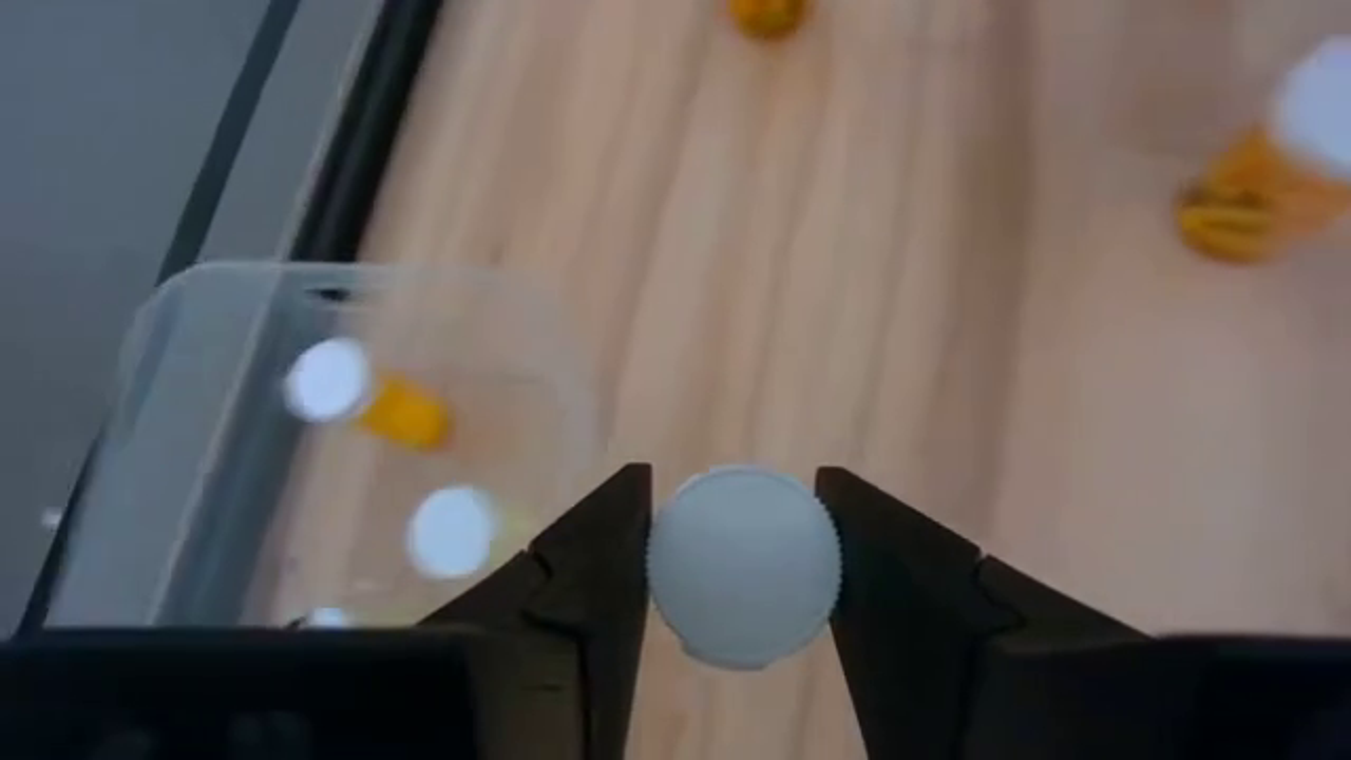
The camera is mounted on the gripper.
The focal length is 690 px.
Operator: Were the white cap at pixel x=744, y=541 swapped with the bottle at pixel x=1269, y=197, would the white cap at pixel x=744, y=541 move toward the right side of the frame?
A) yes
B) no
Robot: A
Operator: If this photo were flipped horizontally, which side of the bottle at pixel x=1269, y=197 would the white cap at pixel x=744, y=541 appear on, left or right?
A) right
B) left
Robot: A
